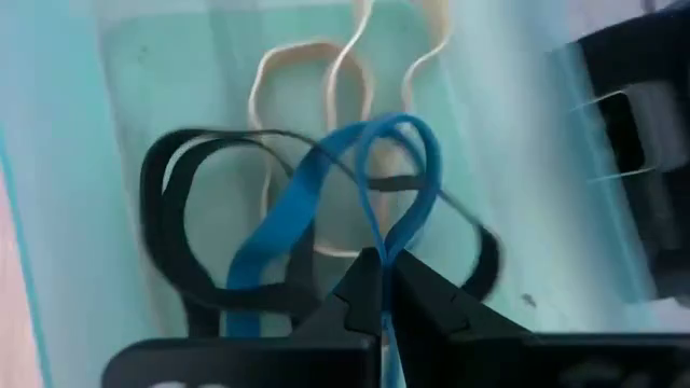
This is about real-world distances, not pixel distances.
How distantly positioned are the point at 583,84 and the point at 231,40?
18.6 centimetres

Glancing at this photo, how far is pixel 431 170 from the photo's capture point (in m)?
0.14

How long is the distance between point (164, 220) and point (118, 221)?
0.090 feet

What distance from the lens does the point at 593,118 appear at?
0.18 metres

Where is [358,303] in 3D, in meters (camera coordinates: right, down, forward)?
(0.002, 0.021, 0.069)

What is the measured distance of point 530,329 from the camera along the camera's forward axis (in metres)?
0.18

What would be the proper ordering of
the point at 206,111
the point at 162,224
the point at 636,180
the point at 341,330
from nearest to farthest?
the point at 341,330 → the point at 162,224 → the point at 206,111 → the point at 636,180

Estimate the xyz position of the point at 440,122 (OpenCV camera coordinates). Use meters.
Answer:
(0.047, -0.038, 0.178)

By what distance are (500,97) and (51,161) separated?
0.681 ft

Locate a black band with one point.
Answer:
[173, 216]

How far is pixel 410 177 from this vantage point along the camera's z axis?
14.4cm

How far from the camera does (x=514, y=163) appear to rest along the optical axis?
0.19m

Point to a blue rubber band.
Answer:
(289, 210)

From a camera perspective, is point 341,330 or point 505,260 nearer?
point 341,330

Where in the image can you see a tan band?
(307, 65)

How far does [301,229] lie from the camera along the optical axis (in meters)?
0.13

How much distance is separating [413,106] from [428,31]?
42 millimetres

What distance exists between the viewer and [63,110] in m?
0.13

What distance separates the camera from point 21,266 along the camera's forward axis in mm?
125

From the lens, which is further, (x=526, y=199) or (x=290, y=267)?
(x=526, y=199)
